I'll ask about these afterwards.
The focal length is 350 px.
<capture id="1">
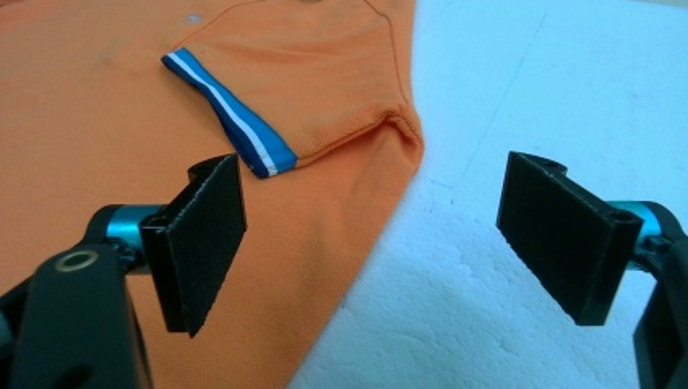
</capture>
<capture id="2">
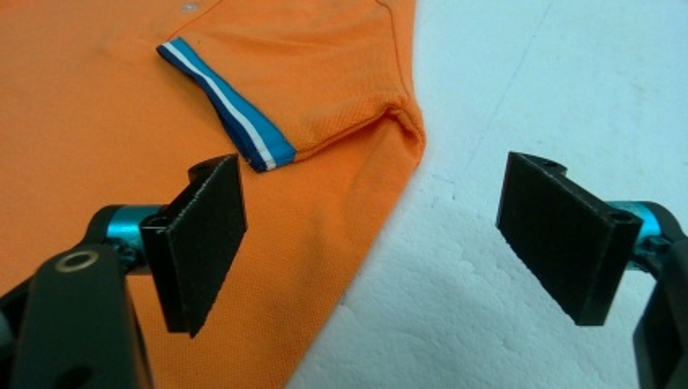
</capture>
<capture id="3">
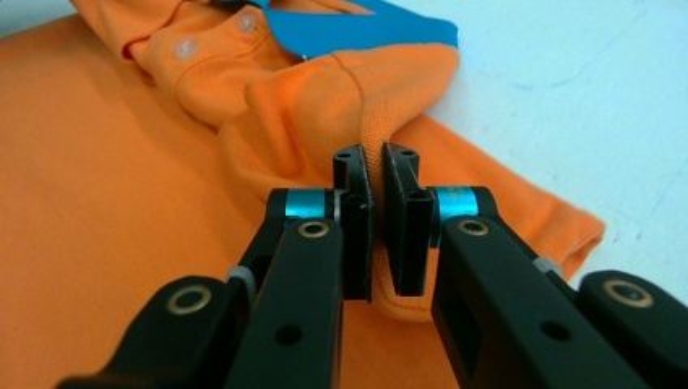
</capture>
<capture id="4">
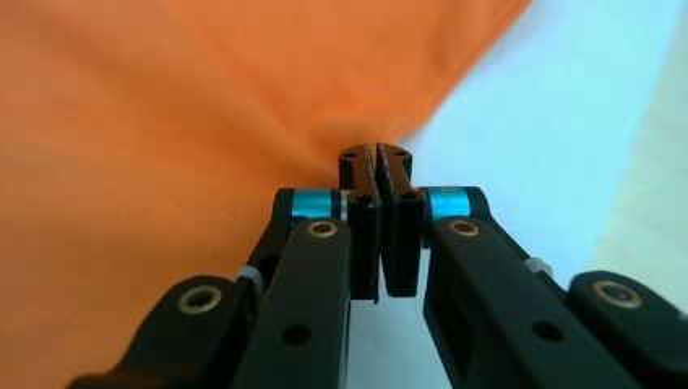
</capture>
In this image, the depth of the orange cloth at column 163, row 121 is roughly 12.4 centimeters.
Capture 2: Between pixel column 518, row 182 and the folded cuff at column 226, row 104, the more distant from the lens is the folded cuff at column 226, row 104.
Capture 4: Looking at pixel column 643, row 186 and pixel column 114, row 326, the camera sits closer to pixel column 114, row 326.
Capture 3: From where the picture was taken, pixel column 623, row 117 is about 19.5 centimeters away.
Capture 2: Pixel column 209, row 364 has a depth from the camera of 11.0 centimeters.
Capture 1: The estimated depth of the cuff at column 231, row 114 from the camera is 17.8 centimeters.
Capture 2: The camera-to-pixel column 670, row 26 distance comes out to 22.9 centimeters.
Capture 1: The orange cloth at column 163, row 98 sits 20.6 centimeters from the camera.
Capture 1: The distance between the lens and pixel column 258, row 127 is 17.1 centimeters.
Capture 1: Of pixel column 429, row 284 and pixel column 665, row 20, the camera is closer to pixel column 429, row 284.
